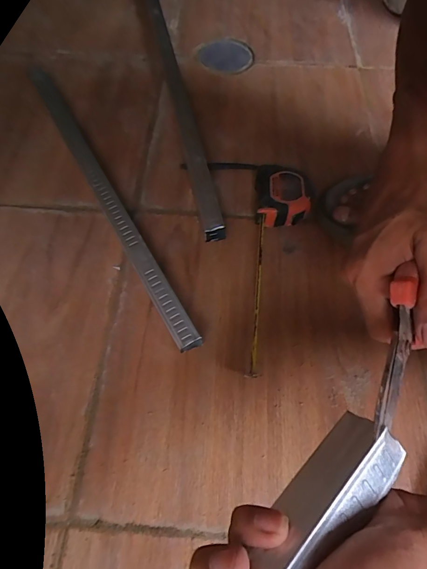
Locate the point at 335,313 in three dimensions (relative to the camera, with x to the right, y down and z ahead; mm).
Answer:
(161, 38, 442)

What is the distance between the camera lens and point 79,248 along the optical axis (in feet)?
1.58

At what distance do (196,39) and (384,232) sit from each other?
27.35 inches

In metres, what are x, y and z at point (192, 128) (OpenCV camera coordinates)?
(-0.037, -0.278, 0.599)

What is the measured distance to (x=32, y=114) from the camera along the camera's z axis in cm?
57.6

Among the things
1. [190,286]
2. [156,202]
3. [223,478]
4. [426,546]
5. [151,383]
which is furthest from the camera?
[156,202]

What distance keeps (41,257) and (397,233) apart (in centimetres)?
44.4

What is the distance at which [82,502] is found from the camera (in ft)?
1.14

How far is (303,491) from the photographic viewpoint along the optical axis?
0.585ft

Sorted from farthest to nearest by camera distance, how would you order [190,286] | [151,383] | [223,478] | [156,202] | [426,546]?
1. [156,202]
2. [190,286]
3. [151,383]
4. [223,478]
5. [426,546]

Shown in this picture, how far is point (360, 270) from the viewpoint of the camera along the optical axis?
234 mm

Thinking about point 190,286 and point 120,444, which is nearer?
point 120,444

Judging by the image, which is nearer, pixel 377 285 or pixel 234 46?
pixel 377 285

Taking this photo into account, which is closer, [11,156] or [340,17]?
[11,156]

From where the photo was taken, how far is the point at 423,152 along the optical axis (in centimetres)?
23.7

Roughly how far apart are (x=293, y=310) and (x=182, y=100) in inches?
17.76

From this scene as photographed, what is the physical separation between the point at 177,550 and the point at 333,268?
37.1cm

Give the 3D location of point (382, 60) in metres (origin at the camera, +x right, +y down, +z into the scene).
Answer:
(0.347, -0.460, 0.690)

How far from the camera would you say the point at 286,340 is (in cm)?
42.5

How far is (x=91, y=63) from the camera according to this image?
654mm

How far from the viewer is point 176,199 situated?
0.52 m

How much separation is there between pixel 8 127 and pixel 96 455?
0.54m

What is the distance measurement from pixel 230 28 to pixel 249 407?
773mm
